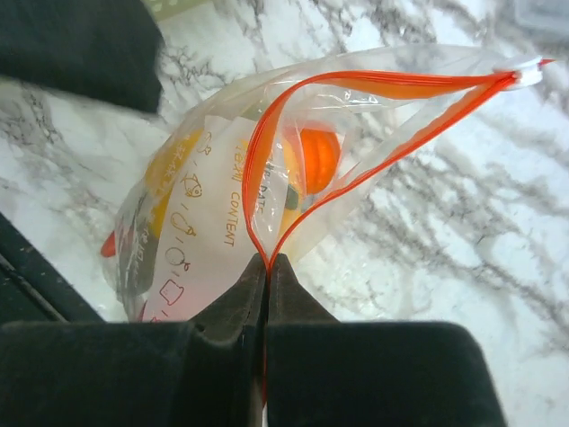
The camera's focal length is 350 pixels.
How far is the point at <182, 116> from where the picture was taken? 0.323 metres
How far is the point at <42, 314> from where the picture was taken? 0.299 metres
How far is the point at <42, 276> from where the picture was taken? 0.301 metres
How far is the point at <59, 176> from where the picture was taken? 0.305 metres
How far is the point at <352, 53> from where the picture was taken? 0.345 metres
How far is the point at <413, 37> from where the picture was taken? 0.360 metres
